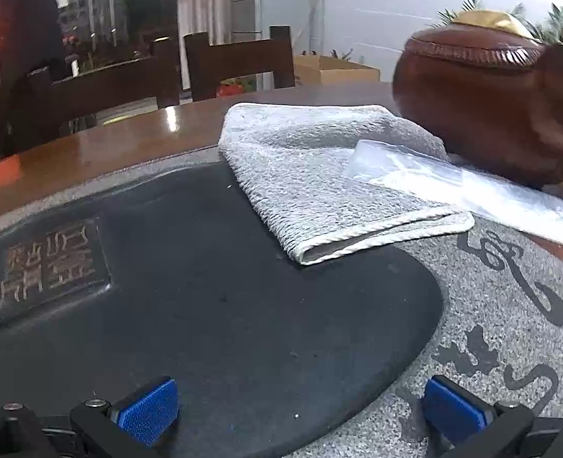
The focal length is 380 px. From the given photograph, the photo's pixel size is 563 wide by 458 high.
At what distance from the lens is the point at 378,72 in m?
2.030

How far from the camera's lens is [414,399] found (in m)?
0.144

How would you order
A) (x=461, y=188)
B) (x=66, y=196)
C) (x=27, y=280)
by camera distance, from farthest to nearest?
(x=66, y=196) → (x=461, y=188) → (x=27, y=280)

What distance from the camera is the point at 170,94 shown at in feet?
3.272

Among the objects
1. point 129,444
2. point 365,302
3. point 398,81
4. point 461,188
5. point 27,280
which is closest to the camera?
point 129,444

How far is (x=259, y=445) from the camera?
0.130m

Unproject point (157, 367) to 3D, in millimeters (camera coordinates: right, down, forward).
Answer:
(-59, 63, 164)

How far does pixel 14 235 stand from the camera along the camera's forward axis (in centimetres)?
27.2

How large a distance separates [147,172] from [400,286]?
261mm

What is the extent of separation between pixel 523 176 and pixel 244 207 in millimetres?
248

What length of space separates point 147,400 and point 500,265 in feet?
0.734

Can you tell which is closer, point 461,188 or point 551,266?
point 551,266

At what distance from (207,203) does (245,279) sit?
10.1 centimetres

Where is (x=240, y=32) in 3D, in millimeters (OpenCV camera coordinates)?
(-394, -1867, 3277)

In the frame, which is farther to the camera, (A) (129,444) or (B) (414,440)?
(B) (414,440)

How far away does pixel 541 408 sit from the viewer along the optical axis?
13.0 centimetres

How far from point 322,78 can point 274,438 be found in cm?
198.7

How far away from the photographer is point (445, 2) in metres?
2.080

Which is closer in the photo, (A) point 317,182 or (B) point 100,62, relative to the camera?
(A) point 317,182

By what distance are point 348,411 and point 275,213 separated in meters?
0.148

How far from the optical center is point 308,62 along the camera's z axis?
2.463 meters

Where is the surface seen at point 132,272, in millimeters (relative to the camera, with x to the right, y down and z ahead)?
(-94, 25, 227)

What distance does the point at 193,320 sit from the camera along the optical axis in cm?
19.2
